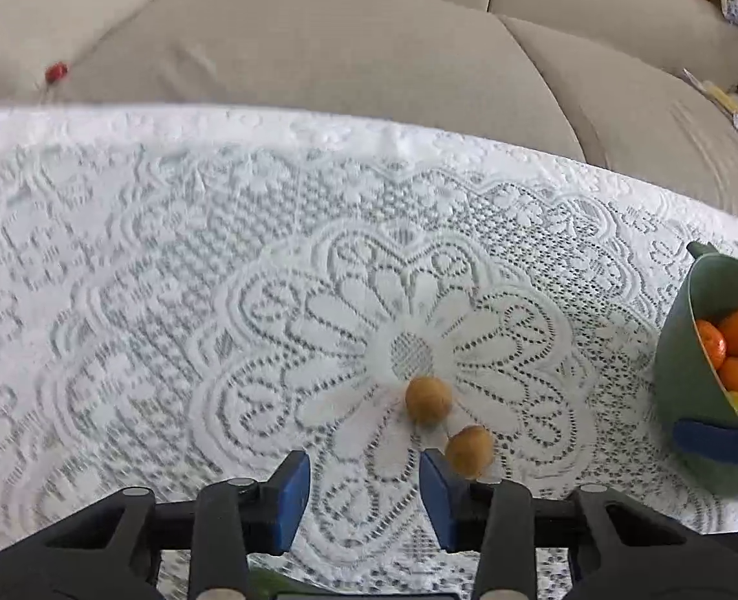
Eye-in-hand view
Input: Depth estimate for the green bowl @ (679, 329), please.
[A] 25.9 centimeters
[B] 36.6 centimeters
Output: [A]
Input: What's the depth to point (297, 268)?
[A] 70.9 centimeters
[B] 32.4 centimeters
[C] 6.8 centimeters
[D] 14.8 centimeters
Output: [B]
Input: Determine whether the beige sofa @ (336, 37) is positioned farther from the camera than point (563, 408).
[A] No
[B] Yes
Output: [B]
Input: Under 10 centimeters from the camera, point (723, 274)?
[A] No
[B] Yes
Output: [A]
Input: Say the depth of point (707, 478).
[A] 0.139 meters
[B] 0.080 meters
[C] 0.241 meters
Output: [C]
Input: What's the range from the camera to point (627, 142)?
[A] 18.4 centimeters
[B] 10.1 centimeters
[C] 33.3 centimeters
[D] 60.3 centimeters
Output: [D]
